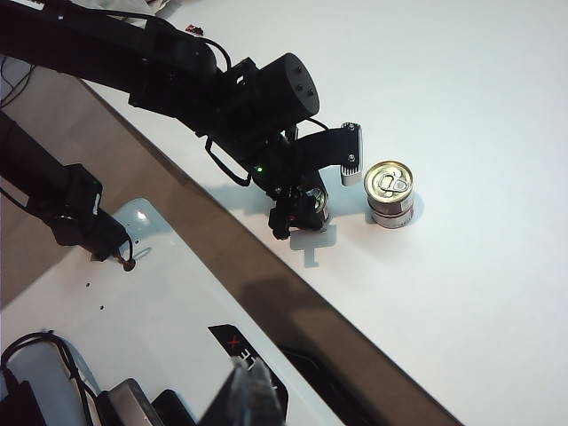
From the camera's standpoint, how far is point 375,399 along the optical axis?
1.056 metres

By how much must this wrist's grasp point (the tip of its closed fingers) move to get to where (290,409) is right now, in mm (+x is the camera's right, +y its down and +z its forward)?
(11, 178, 344)

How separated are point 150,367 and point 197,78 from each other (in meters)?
0.362

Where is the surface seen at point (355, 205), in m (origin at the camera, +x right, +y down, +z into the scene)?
(0.088, -0.008, 0.536)

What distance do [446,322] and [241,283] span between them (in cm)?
95.6

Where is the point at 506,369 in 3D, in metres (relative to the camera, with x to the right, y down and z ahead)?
(0.214, 0.156, 0.399)

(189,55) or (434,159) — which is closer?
(189,55)

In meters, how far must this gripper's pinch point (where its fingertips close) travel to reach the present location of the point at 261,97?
0.298

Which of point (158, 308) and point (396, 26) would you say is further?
point (396, 26)

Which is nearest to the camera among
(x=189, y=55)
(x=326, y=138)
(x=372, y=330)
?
(x=189, y=55)

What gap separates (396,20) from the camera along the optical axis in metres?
0.678

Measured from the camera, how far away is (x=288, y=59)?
1.149 ft

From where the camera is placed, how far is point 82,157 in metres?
1.881

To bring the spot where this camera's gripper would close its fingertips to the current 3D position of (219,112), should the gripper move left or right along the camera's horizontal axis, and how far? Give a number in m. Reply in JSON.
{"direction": "left", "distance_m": 0.056}

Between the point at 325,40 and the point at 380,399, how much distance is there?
2.879ft

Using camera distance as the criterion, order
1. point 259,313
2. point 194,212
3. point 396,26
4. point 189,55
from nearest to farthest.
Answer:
point 189,55
point 396,26
point 259,313
point 194,212

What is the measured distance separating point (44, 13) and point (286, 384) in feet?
1.372

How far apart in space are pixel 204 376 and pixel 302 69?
1.195 feet

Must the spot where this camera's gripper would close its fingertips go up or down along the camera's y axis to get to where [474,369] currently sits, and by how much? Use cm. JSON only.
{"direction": "down", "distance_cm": 12.1}

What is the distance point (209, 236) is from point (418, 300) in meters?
1.081

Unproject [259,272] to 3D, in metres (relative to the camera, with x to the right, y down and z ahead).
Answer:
(-0.097, 0.201, 1.324)

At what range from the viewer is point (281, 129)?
38.3 cm

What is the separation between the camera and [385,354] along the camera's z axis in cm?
43.8

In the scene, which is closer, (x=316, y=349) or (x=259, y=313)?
(x=316, y=349)

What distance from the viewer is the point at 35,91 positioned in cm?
227.8

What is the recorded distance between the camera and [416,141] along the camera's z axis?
0.555 meters

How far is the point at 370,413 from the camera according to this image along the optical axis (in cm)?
104.6
